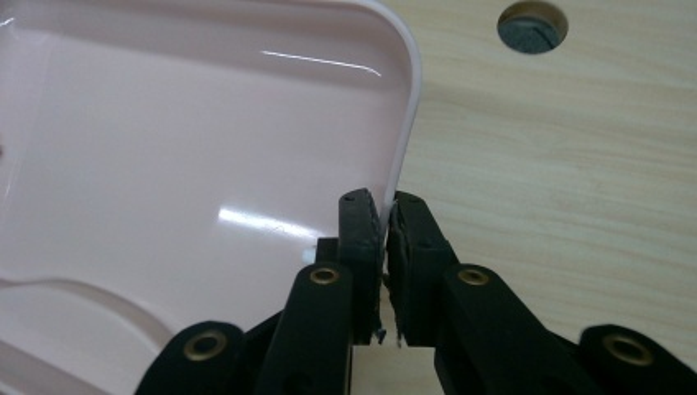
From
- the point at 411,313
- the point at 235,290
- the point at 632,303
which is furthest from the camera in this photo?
the point at 632,303

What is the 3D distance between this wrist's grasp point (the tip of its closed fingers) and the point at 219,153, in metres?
0.115

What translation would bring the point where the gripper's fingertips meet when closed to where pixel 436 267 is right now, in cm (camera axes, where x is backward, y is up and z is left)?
(3.7, -0.8, -1.0)

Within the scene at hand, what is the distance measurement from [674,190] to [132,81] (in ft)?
1.106

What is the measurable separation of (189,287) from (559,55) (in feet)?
0.968

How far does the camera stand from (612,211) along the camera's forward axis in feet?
0.745

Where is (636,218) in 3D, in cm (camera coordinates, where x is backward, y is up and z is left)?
(-22.4, -1.3, -18.3)

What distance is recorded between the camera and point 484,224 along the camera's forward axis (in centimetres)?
23.8

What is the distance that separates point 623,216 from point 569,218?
3.2 cm

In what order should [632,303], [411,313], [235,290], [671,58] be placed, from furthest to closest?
[671,58] → [632,303] → [235,290] → [411,313]

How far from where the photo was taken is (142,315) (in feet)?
0.646

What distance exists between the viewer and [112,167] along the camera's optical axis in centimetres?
20.5

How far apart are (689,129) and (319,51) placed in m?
0.246

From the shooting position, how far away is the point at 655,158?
23.1 centimetres

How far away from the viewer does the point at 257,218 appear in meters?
0.186

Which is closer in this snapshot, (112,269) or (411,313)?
(411,313)

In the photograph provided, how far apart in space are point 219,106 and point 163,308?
0.378 feet

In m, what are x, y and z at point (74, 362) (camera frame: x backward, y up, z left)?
(-0.198, -0.092, 0.152)

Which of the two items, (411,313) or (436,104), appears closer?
(411,313)

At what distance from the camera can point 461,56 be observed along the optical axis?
27.5 cm

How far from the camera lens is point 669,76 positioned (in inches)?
9.62

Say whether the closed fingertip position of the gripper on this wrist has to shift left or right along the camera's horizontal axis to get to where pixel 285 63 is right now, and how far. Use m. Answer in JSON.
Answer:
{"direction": "left", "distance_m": 0.041}

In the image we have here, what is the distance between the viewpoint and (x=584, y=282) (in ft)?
0.719

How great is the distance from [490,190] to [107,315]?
9.73 inches

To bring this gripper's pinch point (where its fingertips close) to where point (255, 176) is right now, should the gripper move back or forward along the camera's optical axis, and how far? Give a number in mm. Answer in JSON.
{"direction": "forward", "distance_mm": 74}

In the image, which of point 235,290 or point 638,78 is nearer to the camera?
point 235,290

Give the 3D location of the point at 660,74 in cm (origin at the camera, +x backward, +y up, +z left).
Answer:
(-24.6, 8.5, -21.6)
